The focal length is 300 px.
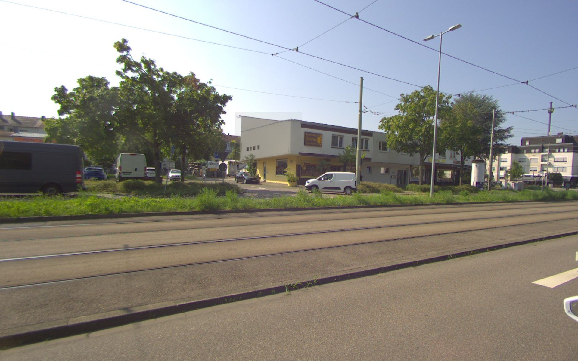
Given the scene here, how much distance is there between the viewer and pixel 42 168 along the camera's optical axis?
46.4ft

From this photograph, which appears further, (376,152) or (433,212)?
(376,152)

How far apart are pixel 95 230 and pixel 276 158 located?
33036 mm

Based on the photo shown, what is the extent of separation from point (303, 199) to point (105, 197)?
736 centimetres

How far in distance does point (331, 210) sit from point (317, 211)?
692 millimetres

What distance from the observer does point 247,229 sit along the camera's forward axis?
7.36m

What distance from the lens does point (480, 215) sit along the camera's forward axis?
12.5m

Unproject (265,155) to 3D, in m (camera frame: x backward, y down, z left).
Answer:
(-41.88, -3.72, 3.55)

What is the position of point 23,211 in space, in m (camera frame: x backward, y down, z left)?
(-7.90, 0.74, 7.13)

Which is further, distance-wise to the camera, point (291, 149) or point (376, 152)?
point (376, 152)

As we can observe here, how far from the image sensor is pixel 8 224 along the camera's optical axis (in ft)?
22.5

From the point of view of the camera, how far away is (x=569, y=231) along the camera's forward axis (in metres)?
9.50

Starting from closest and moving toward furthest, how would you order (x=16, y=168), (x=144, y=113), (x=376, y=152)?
(x=16, y=168), (x=144, y=113), (x=376, y=152)

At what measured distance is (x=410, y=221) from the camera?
9826mm

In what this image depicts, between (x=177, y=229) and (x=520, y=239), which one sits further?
(x=520, y=239)

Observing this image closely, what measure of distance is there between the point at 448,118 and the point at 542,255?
34.0 meters

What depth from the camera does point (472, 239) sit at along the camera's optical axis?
283 inches

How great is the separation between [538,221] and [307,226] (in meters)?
9.48

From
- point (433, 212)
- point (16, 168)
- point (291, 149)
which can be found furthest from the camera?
point (291, 149)

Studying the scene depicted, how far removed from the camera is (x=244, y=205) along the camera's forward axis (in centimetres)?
1112

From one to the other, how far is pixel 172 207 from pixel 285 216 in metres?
3.75

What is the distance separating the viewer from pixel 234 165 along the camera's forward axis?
188 ft

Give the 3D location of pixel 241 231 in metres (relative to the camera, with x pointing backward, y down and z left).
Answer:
(-7.24, 1.14, 1.20)
